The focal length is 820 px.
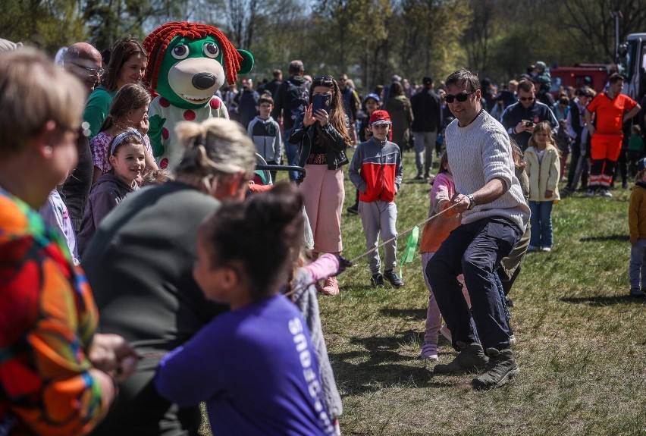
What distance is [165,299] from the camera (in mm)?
2266

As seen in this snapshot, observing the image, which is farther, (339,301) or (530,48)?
(530,48)

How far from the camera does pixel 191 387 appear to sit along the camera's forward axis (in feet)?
6.92

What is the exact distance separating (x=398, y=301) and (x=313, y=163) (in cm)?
154

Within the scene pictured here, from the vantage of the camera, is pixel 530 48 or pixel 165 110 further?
pixel 530 48

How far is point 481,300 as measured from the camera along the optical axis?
206 inches

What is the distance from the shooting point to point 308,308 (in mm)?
2641

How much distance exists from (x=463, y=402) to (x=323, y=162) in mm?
3329

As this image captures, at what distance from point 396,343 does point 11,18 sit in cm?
2023

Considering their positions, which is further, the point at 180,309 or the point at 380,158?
the point at 380,158

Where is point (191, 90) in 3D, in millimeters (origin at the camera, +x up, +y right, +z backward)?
(931, -962, -5977)

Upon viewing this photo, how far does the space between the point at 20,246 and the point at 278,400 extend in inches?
32.7

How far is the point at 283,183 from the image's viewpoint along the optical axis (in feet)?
7.31

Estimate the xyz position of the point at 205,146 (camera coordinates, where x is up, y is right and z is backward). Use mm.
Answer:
(205, -339, -2352)

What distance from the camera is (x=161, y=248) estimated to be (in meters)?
2.27

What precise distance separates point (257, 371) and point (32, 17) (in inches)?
1008

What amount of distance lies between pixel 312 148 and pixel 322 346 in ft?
17.4

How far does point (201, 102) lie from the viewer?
20.0ft

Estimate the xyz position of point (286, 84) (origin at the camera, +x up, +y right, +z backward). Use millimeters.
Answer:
(2249, -607, -13773)

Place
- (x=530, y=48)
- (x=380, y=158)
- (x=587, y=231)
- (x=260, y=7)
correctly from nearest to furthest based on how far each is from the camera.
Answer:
1. (x=380, y=158)
2. (x=587, y=231)
3. (x=260, y=7)
4. (x=530, y=48)

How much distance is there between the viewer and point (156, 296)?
226 cm

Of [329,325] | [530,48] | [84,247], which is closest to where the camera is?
[84,247]

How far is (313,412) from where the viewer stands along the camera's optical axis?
2.24 metres
